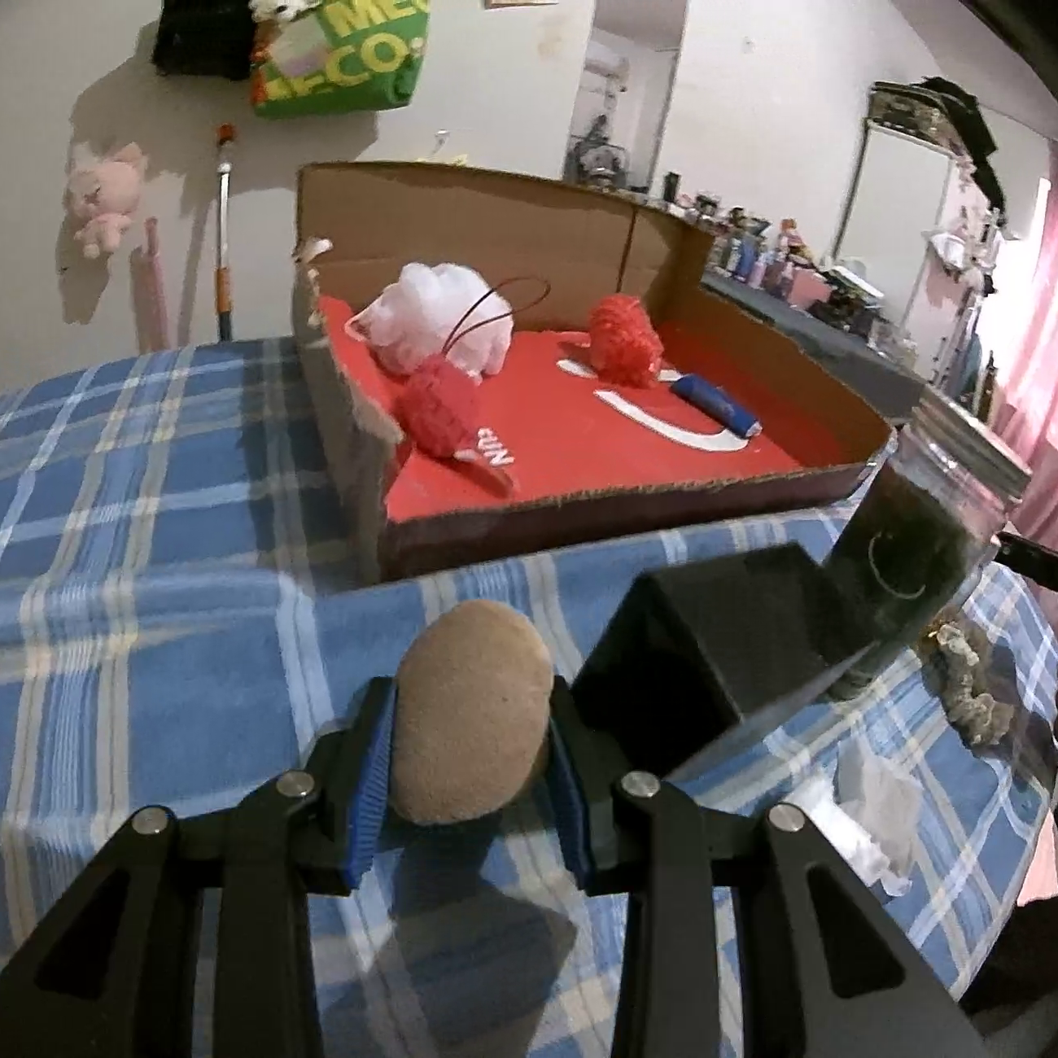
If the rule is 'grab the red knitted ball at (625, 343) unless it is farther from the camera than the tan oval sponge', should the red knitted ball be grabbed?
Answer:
no
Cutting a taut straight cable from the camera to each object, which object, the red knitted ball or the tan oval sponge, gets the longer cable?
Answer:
the red knitted ball
